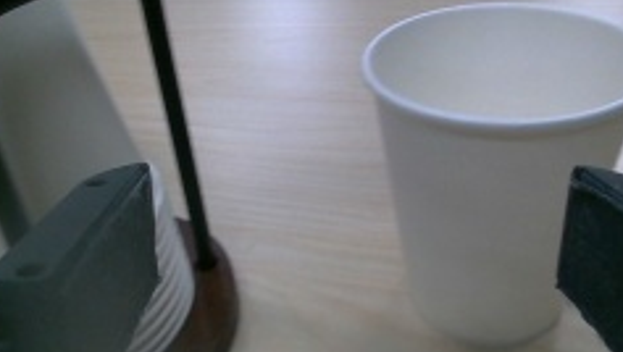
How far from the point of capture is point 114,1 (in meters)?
0.540

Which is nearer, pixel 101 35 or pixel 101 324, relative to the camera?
pixel 101 324

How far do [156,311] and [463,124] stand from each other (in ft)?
0.353

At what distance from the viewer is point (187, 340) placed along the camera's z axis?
185mm

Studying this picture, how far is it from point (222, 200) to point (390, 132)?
131 mm

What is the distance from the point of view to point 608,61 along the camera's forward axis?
16.3 cm

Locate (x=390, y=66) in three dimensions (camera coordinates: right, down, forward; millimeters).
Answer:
(24, -33, 174)

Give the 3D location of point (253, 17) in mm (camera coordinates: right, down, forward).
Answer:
(-47, -129, 461)

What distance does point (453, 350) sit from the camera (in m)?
0.185

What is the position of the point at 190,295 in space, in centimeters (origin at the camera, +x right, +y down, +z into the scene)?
(-4.1, 4.1, 19.6)

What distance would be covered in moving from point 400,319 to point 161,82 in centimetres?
11.2

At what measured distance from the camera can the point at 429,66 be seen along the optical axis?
18.5 centimetres

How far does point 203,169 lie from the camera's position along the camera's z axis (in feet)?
0.947

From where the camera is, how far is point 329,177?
0.271m

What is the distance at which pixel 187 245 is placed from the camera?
0.224m

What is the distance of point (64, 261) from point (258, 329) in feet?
0.461

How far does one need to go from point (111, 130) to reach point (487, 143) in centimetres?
9.6

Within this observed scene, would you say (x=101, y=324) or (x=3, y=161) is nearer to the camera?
(x=101, y=324)

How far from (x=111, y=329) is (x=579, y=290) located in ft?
0.241

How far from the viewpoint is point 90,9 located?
0.528 meters

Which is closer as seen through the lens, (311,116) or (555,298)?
(555,298)

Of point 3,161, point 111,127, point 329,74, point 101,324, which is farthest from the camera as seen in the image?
point 329,74

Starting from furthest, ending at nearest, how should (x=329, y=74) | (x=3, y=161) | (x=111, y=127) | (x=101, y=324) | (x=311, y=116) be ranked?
(x=329, y=74)
(x=311, y=116)
(x=111, y=127)
(x=3, y=161)
(x=101, y=324)
